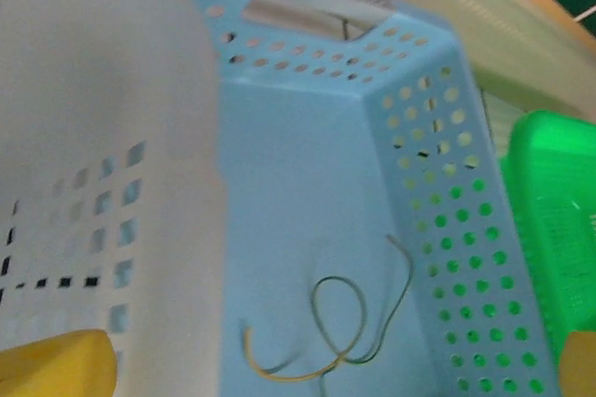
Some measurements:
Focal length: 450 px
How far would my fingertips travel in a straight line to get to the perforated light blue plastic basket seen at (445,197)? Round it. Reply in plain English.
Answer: Around 8 inches, I'd say.
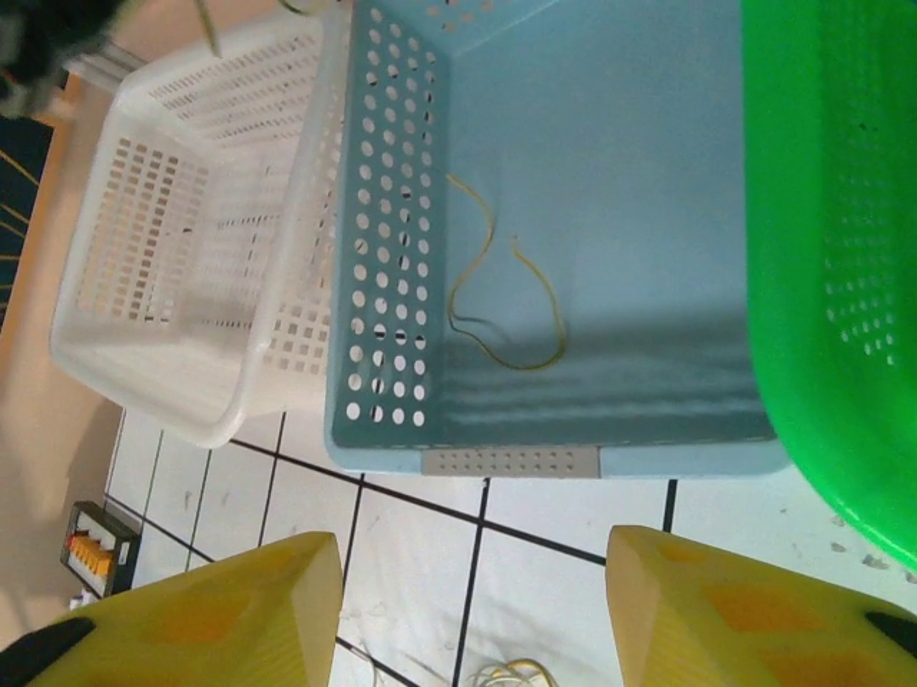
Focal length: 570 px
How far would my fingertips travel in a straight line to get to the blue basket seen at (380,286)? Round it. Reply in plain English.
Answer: Around 9 inches, I'd say.
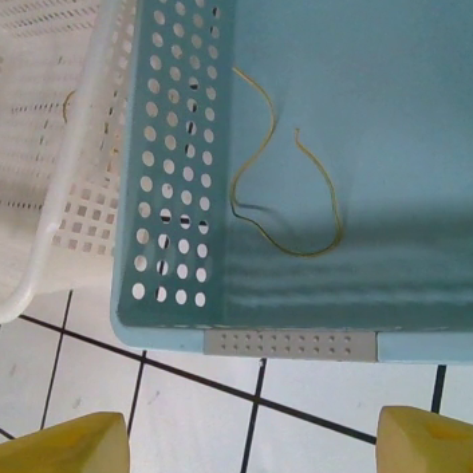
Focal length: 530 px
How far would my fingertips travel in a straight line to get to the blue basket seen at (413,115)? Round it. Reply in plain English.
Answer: Around 9 inches, I'd say.
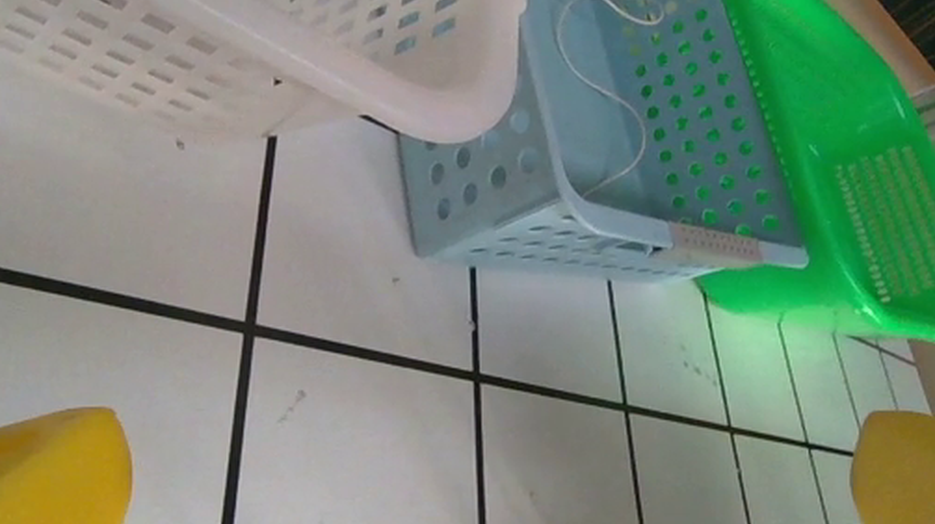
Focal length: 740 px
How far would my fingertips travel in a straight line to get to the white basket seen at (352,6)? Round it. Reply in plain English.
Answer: Around 7 inches, I'd say.
